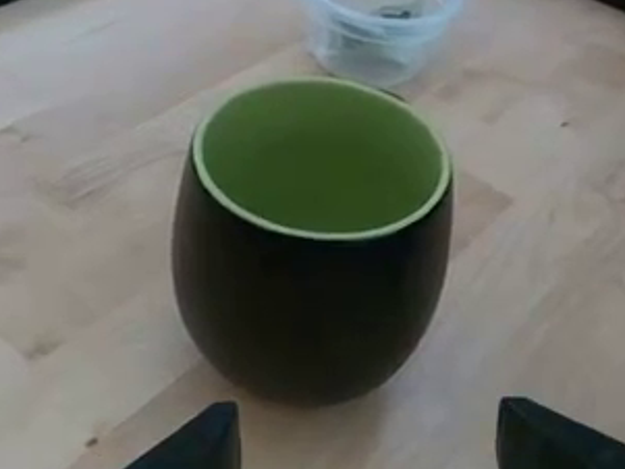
Does the green mug at x=312, y=140 stretch wider than 5 cm?
Yes.
Guess how far the green mug at x=312, y=140 is from the lens. (in cm) Roughly is fine.
26 cm.
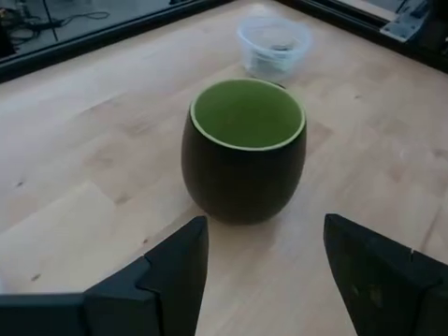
Guess how far the green mug at x=245, y=129 is from the lens. (in cm) Roughly is fine.
27 cm.
